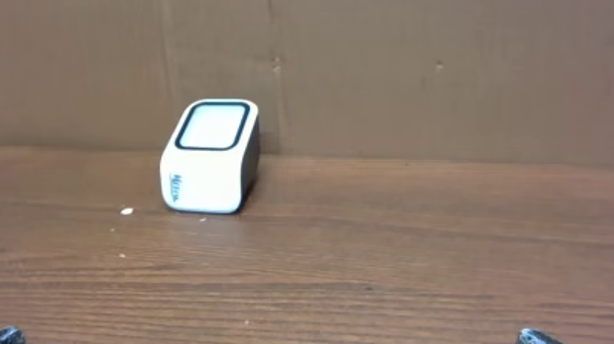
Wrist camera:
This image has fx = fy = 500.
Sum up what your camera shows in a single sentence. A small white object with a dark-outlined square on it stands on a brown wood-grain surface in front of a plain brown wall.
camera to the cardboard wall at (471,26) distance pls 0.570 metres.
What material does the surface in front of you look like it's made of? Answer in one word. Wood
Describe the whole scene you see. A small white object with rounded corners, a dark-outlined square on its upper part and bluish lettering near its lower left sits on a brown wood-grain surface. A plain brown, cardboard-like wall runs along the back, and a few tiny pale specks lie near the object. Dark tips that are probably your gripper's show at the bottom left and bottom right edges.
